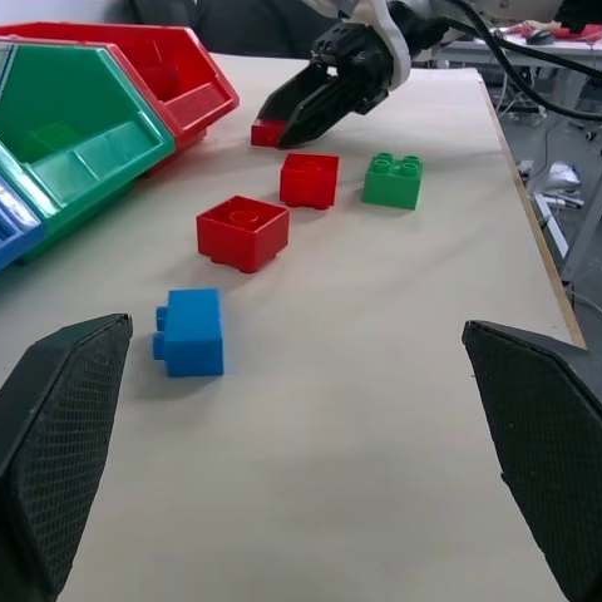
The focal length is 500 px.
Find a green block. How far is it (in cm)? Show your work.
Pixel: (394, 178)
Edges: (366, 176), (419, 184)
Size in the image = sqrt((419 - 366)**2 + (184 - 176)**2) = 54 px
Physical size ~ 3.1 cm
Distance from the camera = focal length * physical size / size in the image = 500 * 3.1 / 54 = 28.7 cm
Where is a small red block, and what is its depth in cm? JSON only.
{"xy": [266, 132], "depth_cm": 38.3}
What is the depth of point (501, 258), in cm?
24.8
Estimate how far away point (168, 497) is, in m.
0.131
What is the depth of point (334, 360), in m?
0.180
